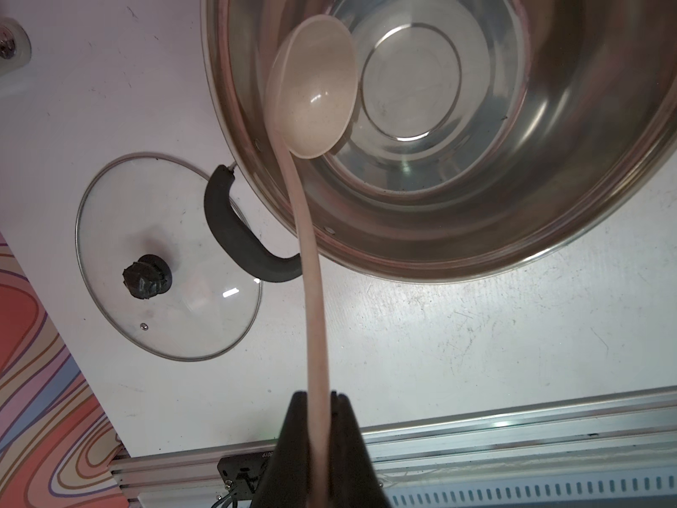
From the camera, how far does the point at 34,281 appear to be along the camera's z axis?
370 millimetres

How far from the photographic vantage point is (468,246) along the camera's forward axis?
0.680 ft

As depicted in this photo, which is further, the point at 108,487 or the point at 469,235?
the point at 108,487

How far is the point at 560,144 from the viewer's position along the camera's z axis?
21.9 centimetres

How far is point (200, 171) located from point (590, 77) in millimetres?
341

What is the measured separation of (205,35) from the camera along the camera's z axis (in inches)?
6.51

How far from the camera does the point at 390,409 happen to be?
0.370 metres

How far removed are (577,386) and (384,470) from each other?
0.249 meters

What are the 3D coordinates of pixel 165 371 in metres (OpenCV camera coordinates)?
(-0.248, 0.157, 0.394)

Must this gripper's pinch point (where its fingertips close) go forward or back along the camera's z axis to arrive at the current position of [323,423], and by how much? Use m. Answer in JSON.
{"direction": "back", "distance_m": 0.017}

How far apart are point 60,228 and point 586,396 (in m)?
0.652

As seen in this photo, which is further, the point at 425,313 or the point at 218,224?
the point at 425,313

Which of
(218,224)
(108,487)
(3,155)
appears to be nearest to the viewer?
(218,224)

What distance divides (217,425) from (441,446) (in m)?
0.311

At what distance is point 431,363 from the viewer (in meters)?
0.345

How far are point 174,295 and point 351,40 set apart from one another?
327 mm

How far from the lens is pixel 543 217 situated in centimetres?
19.4

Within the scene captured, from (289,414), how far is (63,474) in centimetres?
58.4

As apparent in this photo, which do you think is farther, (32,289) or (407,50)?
(32,289)

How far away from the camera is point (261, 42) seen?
0.198 meters

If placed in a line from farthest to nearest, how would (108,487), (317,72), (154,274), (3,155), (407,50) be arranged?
1. (108,487)
2. (3,155)
3. (154,274)
4. (407,50)
5. (317,72)

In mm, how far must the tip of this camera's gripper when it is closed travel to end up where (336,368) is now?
279

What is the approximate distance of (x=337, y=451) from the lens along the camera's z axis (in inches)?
2.76

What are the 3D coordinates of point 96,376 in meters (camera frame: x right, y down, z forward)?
(-0.368, 0.173, 0.411)

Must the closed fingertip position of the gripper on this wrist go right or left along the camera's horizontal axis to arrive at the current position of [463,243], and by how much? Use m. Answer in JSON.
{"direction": "right", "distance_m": 0.096}

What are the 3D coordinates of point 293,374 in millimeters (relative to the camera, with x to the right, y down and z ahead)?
(-60, 148, 372)

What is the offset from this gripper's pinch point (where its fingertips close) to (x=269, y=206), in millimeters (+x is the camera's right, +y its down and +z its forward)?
(-39, -78, 84)
